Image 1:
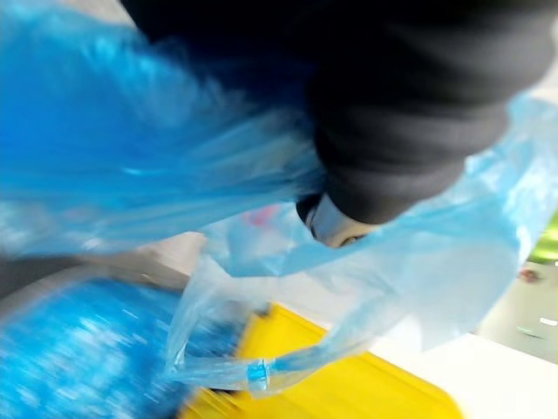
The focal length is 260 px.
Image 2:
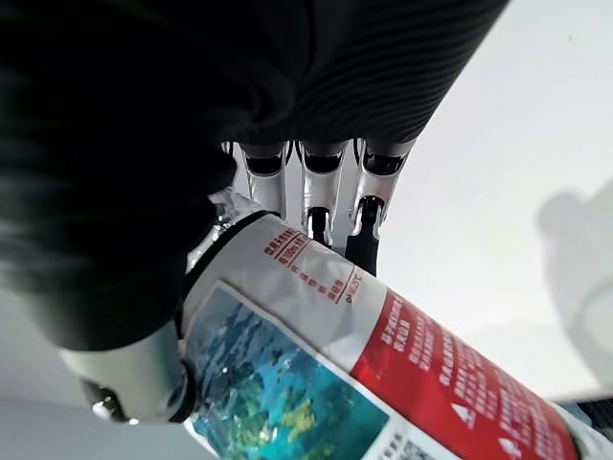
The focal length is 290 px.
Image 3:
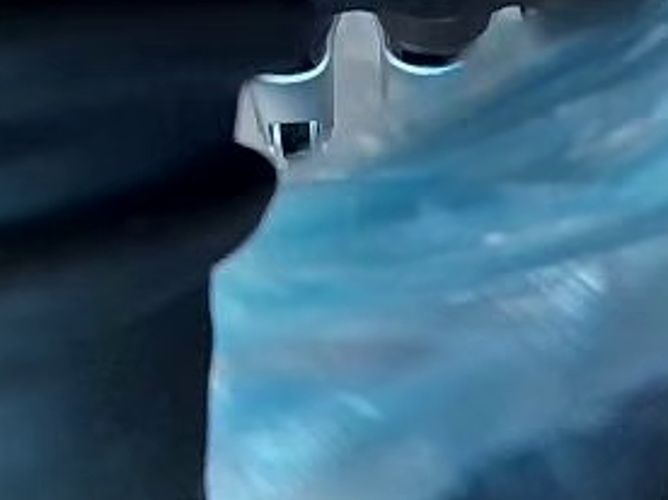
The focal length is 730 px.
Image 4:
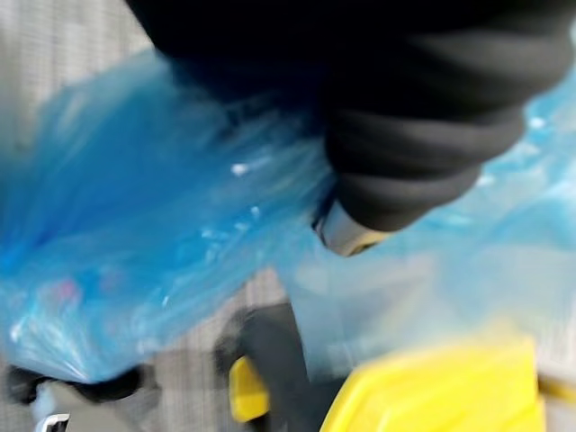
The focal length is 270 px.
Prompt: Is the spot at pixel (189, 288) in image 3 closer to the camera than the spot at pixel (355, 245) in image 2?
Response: yes

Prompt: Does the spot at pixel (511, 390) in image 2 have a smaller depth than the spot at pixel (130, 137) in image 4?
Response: yes

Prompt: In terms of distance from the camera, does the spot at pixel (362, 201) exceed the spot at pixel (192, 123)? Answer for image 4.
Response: no

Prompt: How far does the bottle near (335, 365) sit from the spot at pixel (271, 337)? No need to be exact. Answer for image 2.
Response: 2 centimetres

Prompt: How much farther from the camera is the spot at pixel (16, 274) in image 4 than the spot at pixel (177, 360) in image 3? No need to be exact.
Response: 7 centimetres

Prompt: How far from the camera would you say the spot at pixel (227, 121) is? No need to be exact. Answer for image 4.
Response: 9 centimetres

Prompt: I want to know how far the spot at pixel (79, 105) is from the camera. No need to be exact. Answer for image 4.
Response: 12 centimetres

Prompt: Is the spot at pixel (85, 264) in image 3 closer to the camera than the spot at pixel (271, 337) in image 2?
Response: yes

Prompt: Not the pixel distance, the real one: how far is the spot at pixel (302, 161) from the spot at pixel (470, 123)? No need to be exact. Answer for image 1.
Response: 5 centimetres

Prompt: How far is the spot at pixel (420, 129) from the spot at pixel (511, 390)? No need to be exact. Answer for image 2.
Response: 8 centimetres

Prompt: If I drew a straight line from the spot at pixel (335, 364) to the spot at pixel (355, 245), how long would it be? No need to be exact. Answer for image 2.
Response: 8 centimetres

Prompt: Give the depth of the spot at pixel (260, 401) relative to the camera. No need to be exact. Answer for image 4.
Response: 52 centimetres

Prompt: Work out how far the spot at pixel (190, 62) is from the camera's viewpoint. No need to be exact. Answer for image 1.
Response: 8 centimetres

